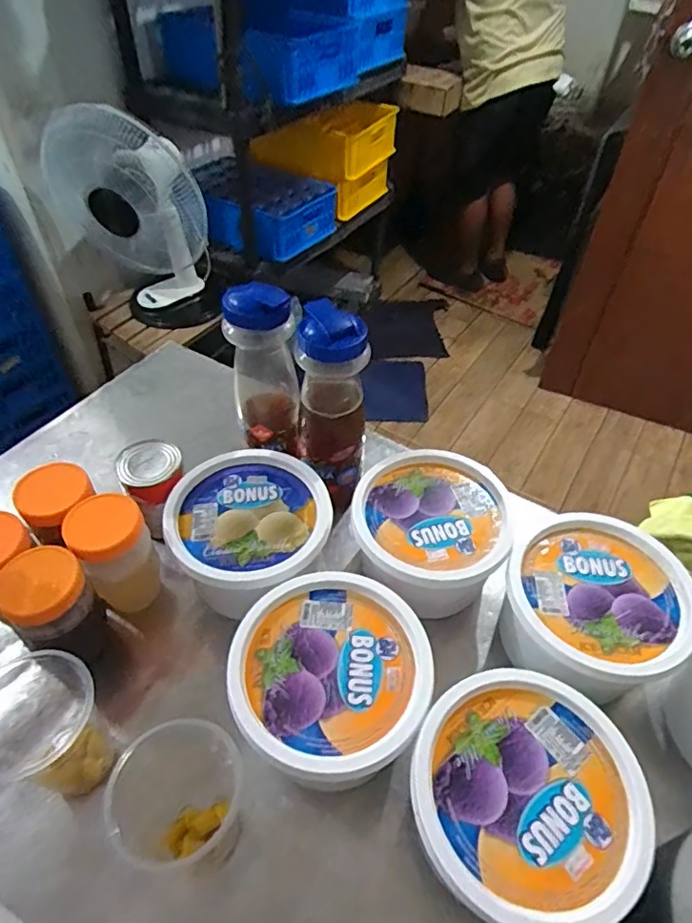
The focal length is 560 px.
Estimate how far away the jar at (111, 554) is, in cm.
58.2
